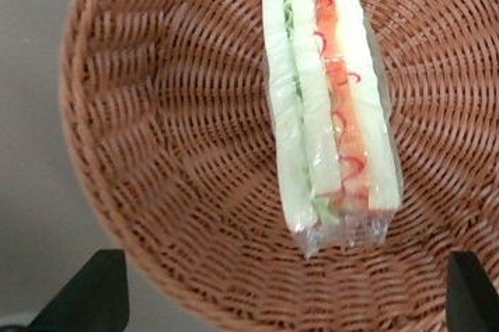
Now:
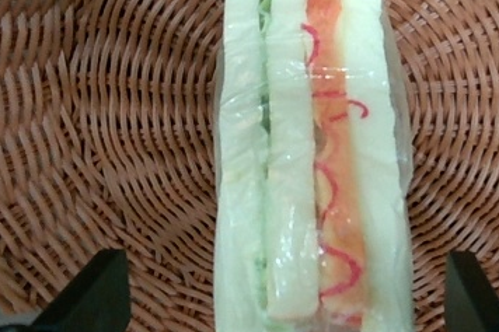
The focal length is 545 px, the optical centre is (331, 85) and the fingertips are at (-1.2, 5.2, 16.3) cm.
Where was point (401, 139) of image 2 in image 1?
[383, 92]
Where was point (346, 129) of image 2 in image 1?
[348, 89]
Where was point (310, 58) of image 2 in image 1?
[322, 50]
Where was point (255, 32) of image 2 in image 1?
[285, 40]
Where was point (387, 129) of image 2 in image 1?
[373, 86]
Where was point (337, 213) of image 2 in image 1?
[347, 136]
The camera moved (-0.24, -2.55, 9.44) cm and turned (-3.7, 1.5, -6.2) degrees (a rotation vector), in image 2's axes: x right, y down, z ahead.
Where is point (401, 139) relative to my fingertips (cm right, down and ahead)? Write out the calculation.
Match in image 1: (383, 92)
Lens distortion: small
With the camera's turn undone = (383, 92) rotated by (3.7, -1.5, 6.2) degrees = (370, 62)
Disparity in y = 62 - 139 = -77 px
Pixels from centre = 62 - 85 = -23 px
Depth = (focal length * move down - pixels from centre * move ahead) / disparity = (545 * (-2.55) - (-23) * 9.44) / (-77) = (-1389.75 - (-217.12)) / (-77) = -1172.63 / (-77) = 15.2 cm
Right of the camera = (x - centre x) * depth / focal length = (401 - 331) * 15.2 / 545 = 2.0 cm
Down from the camera = (y - centre y) * depth / focal length = (139 - 85) * 15.2 / 545 = 1.5 cm
From the fingertips = (right, down, depth) - fingertips = (2.0, 1.5, 15.2) - (-1.2, 5.2, 16.3) = (3.2, -3.7, -1.1) cm
If I closed now, would that point be between the fingertips? no
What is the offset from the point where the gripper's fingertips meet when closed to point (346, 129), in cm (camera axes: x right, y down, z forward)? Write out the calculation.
Match in image 1: (348, 89)
Lens distortion: small
With the camera's turn undone = (348, 89) rotated by (3.7, -1.5, 6.2) degrees = (335, 55)
Disparity in y = 55 - 129 = -74 px
Pixels from centre = 55 - 85 = -30 px
Depth = (focal length * move down - pixels from centre * move ahead) / disparity = (545 * (-2.55) - (-30) * 9.44) / (-74) = (-1389.75 - (-283.2)) / (-74) = -1106.55 / (-74) = 15.0 cm
Right of the camera = (x - centre x) * depth / focal length = (346 - 331) * 15.0 / 545 = 0.4 cm
Down from the camera = (y - centre y) * depth / focal length = (129 - 85) * 15.0 / 545 = 1.2 cm
From the fingertips = (right, down, depth) - fingertips = (0.4, 1.2, 15.0) - (-1.2, 5.2, 16.3) = (1.6, -4.0, -1.3) cm
If I closed now, would that point be between the fingertips? no
